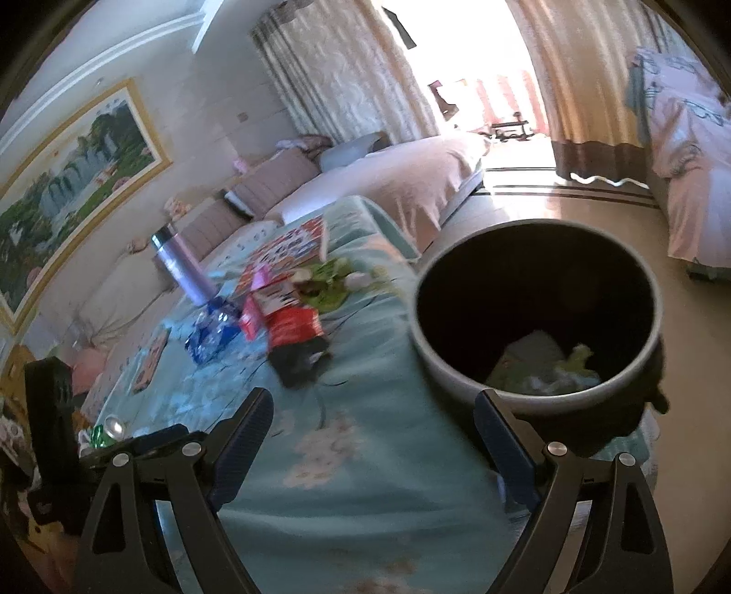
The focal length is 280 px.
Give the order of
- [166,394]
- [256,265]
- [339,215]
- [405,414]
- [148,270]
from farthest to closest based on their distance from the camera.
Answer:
1. [148,270]
2. [339,215]
3. [256,265]
4. [166,394]
5. [405,414]

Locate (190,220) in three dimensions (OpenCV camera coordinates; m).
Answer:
(-1.379, -0.714, 1.746)

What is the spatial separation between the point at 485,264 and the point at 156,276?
2171 millimetres

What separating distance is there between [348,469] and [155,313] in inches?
70.33

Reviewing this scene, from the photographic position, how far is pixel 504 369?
0.275m

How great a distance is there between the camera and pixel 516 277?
265 mm

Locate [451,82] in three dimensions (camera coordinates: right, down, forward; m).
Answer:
(0.904, -2.610, 2.261)

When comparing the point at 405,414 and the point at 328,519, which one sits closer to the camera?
the point at 328,519

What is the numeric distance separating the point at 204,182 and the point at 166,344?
81.23 inches

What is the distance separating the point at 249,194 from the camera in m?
1.807

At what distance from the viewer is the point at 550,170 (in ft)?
4.826

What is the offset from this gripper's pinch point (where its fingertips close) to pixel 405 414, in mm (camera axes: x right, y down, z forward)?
(21, 29, 46)

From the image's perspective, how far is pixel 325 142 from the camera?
2.225m

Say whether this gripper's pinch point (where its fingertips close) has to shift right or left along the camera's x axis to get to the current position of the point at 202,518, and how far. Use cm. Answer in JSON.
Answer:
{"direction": "left", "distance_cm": 4.0}

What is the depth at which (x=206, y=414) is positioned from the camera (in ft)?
0.874

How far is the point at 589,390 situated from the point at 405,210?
1.029 meters

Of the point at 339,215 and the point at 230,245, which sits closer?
the point at 339,215

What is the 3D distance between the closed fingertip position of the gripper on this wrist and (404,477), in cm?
6.0

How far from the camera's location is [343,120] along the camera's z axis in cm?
201.9

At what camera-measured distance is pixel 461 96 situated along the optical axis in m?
2.360

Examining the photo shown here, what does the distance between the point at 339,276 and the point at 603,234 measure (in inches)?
11.18

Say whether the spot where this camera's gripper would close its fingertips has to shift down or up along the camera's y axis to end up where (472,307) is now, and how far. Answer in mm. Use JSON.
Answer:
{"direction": "up", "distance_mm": 43}

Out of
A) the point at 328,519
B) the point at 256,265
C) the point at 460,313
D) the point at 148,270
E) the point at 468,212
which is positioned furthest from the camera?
the point at 148,270

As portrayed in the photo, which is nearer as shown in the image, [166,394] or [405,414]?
[405,414]

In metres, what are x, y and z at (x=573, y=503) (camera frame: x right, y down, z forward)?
(0.050, 0.047, 0.044)

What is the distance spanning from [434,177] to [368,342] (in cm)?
115.0

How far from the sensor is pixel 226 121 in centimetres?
185.1
